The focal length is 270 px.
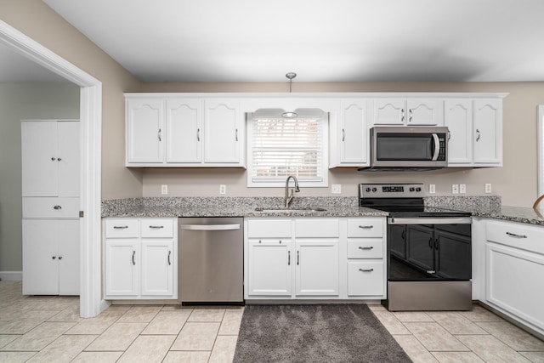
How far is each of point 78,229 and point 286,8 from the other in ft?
9.62

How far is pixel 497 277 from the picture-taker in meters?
2.34

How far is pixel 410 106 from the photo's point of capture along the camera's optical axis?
2889mm

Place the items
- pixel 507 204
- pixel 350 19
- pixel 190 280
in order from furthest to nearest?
pixel 507 204 > pixel 190 280 > pixel 350 19

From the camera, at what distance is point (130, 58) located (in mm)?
2709

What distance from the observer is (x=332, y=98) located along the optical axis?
291 cm

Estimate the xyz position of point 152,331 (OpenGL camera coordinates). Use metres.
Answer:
(-0.96, -1.21, -2.16)

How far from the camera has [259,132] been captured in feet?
10.7

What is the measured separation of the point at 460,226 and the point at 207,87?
10.1 feet

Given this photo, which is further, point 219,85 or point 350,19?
point 219,85

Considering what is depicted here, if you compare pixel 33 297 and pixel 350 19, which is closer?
pixel 350 19

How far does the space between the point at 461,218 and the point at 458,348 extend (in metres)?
1.13

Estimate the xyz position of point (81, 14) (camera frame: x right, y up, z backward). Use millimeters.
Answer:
(-1445, 1262, -2041)

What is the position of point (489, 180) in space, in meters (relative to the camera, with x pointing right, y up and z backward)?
(2.61, 0.01, -3.24)

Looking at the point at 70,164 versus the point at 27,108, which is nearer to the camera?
the point at 70,164

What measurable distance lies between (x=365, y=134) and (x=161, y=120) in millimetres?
2204

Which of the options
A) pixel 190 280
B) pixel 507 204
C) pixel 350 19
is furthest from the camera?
pixel 507 204

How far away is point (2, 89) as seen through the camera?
10.9 feet

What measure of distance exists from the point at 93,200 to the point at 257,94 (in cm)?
187

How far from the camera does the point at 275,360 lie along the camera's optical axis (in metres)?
1.80

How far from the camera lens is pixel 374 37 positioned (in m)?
2.33

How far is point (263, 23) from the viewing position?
214cm

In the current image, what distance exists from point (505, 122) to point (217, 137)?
11.2 feet
